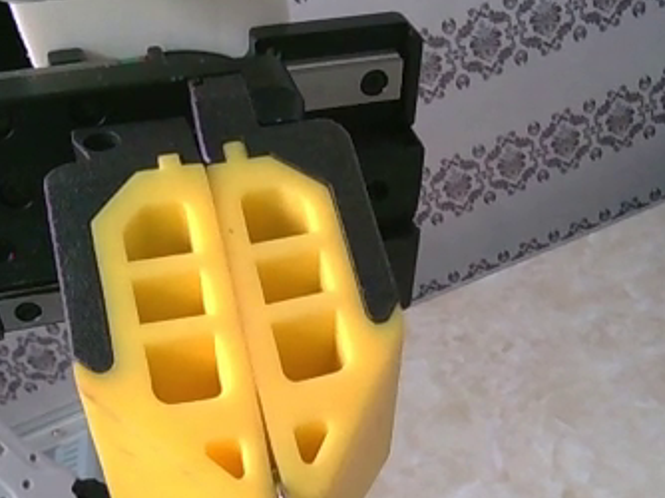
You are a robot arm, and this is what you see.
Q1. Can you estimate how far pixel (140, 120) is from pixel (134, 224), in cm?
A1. approx. 2.9 cm

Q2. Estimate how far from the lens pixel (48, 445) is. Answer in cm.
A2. approx. 80.1 cm

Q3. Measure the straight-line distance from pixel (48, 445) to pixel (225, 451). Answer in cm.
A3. approx. 77.0 cm

